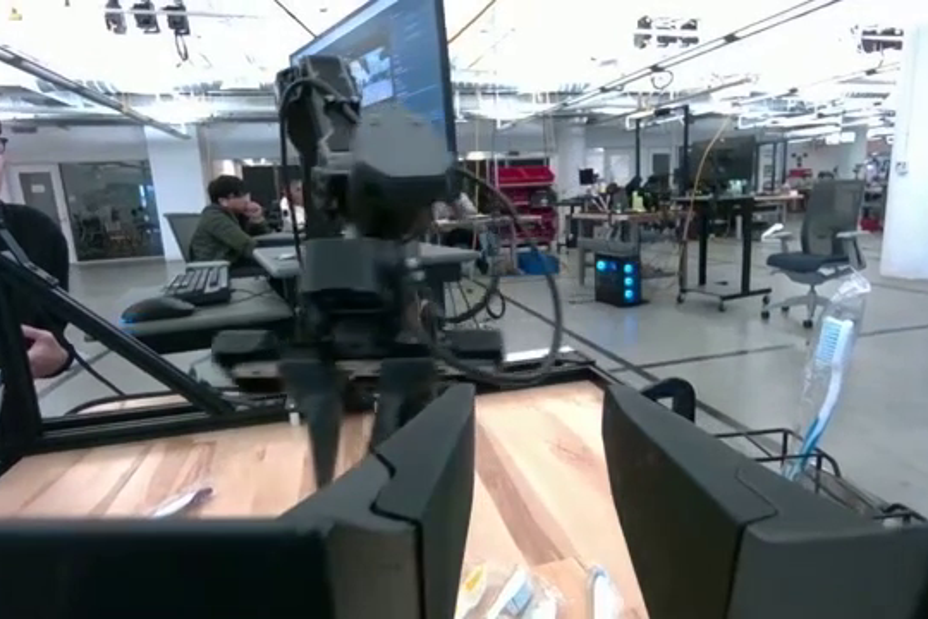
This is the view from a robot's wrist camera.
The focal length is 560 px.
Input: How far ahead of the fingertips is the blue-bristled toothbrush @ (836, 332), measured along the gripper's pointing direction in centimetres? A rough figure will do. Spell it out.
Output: Twenty-two centimetres
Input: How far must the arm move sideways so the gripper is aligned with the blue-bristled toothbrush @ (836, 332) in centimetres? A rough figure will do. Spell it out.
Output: Twenty centimetres right
